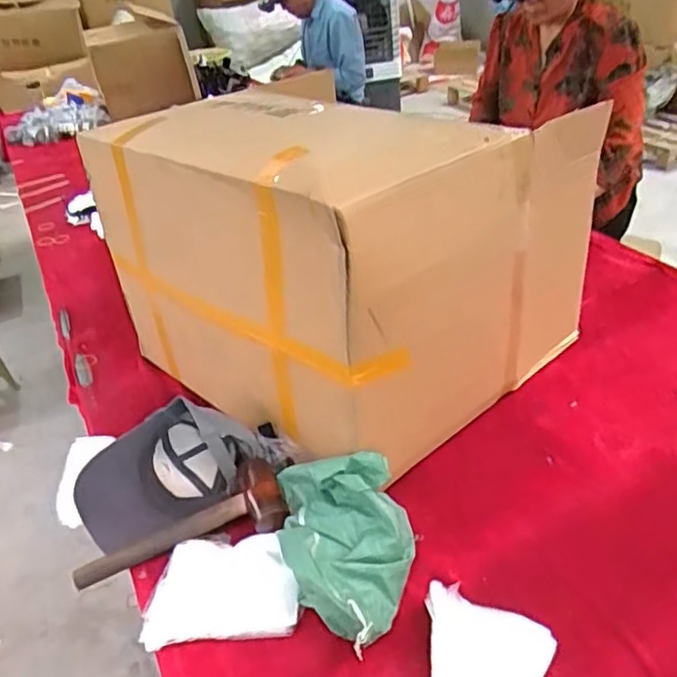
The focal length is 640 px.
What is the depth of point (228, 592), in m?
0.797
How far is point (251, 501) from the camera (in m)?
0.840
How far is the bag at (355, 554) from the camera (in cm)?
78.3
